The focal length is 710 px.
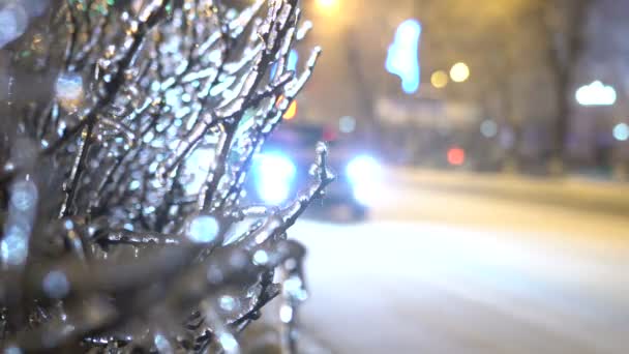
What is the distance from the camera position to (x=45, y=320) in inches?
85.7

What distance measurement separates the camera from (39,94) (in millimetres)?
2041

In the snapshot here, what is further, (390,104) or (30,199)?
(390,104)

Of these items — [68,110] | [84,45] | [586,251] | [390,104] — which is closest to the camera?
[68,110]

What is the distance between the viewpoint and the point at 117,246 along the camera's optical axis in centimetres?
300

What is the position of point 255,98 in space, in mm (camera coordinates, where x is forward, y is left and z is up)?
(2484, 209, 275)

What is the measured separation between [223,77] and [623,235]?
12941 mm

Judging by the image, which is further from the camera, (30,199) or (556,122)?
(556,122)

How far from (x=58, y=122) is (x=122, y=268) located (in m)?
0.86

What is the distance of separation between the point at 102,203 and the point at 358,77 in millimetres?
38698

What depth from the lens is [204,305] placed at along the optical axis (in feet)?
6.93

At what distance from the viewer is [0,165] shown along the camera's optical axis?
196 cm

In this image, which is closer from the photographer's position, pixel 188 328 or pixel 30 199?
pixel 30 199

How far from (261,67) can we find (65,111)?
0.68 metres

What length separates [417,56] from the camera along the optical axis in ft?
124

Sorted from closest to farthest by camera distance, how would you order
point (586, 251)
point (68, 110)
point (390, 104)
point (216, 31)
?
point (68, 110)
point (216, 31)
point (586, 251)
point (390, 104)

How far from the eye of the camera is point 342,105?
42688 millimetres

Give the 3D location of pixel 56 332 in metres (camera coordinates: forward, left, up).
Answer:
(1.65, 0.60, -0.36)

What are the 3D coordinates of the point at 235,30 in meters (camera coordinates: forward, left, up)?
(3.32, 0.37, 0.69)

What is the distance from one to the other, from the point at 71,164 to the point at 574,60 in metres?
29.6

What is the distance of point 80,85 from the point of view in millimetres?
2344

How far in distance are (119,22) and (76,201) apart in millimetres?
1080

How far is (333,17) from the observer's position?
23.1 meters
